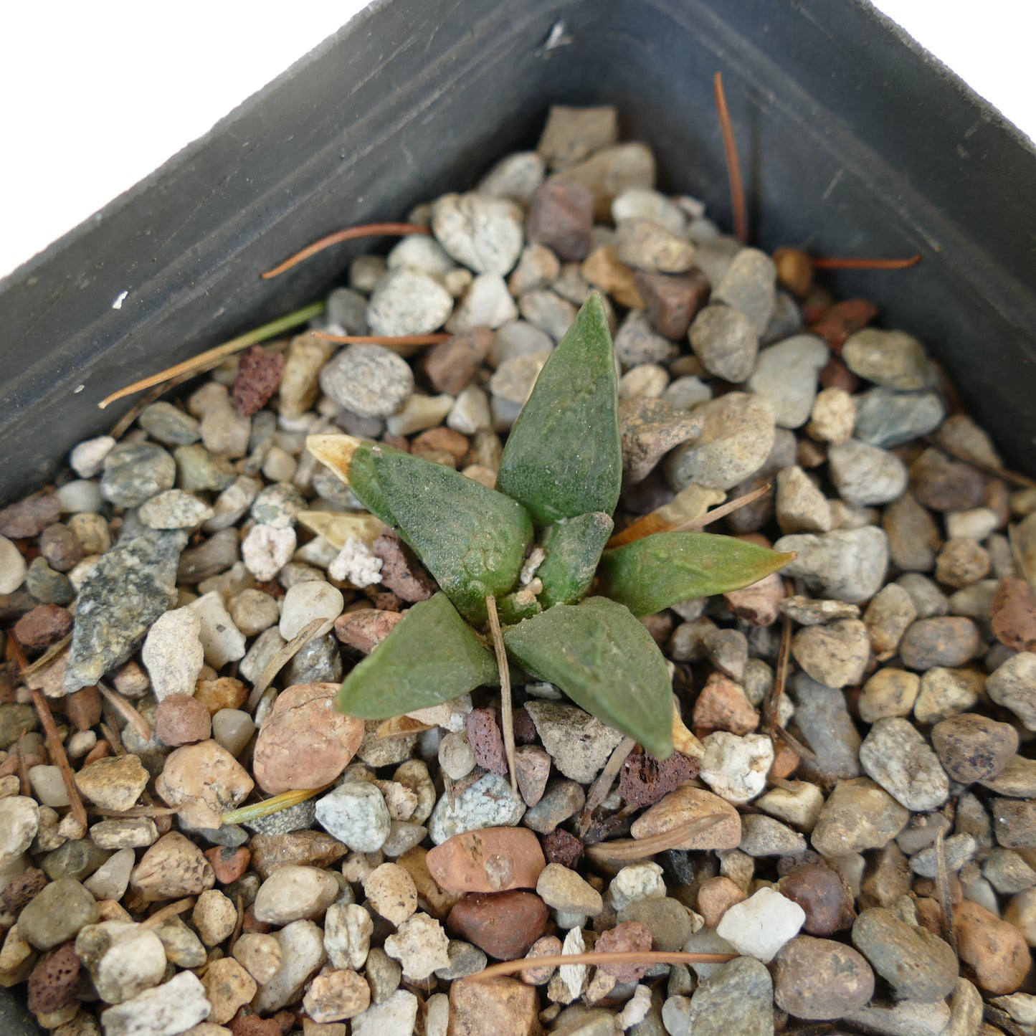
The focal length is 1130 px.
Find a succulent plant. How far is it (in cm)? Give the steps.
Location: (524, 530)
Endpoints: (379, 717), (619, 439)
Size in the image = sqrt((619 - 379)^2 + (717 - 439)^2) = 367 px
Actual size ≈ 2.7 cm
Distance = focal length * actual size / size in the image = 1130 * 2.7 / 367 = 8.3 cm
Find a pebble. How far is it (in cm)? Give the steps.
Location: (121, 603)
Endpoints: (69, 690), (167, 533)
Size in the image = sqrt((167 - 69)^2 + (690 - 533)^2) = 185 px
Actual size ≈ 1.4 cm
Distance = focal length * actual size / size in the image = 1130 * 1.4 / 185 = 8.6 cm
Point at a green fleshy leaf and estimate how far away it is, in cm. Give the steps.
Location: (569, 428)
Endpoints: (548, 523), (598, 295)
Size in the image = sqrt((598 - 548)^2 + (523 - 295)^2) = 233 px
Actual size ≈ 1.7 cm
Distance = focal length * actual size / size in the image = 1130 * 1.7 / 233 = 8.2 cm
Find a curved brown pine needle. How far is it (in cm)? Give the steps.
Location: (595, 961)
Endpoints: (460, 979), (735, 954)
Size in the image = sqrt((735 - 460)^2 + (979 - 954)^2) = 276 px
Actual size ≈ 1.9 cm
Distance = focal length * actual size / size in the image = 1130 * 1.9 / 276 = 7.8 cm
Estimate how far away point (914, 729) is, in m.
0.089
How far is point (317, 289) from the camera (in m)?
0.105
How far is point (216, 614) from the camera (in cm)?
9.0
